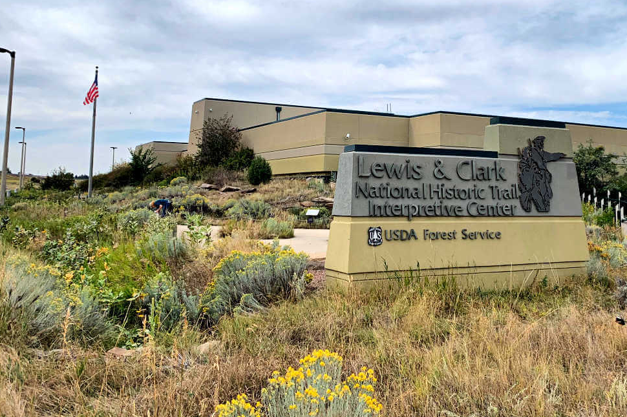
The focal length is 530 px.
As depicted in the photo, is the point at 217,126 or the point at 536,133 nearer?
the point at 536,133

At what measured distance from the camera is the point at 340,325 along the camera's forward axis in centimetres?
521

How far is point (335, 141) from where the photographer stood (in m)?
34.3

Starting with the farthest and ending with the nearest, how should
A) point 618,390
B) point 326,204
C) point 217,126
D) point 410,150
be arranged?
point 217,126
point 326,204
point 410,150
point 618,390

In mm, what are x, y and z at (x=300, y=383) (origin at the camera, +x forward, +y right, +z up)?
(3096, -71, -1020)

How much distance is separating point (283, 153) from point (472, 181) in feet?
103

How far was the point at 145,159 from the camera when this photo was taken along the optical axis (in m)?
47.8

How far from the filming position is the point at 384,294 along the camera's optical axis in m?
6.44

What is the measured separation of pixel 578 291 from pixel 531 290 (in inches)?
24.3

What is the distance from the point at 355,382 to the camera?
350 centimetres

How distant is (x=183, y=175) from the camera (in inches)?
1600

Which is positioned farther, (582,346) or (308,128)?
(308,128)

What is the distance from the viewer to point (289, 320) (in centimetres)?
536

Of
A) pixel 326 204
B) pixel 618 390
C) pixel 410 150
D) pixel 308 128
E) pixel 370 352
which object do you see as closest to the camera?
pixel 618 390

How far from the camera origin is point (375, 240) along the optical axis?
6932 mm

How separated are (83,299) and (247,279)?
196cm

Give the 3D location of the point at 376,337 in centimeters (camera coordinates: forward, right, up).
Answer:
(471, 57, -116)

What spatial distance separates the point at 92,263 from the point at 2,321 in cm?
428

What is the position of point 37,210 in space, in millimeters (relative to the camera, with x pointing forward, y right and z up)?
(18956, -9678, -71)

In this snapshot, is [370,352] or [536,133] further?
[536,133]

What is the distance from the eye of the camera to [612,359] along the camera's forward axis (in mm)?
4200

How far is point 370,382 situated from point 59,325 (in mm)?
3039

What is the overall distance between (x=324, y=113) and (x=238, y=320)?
2965 cm
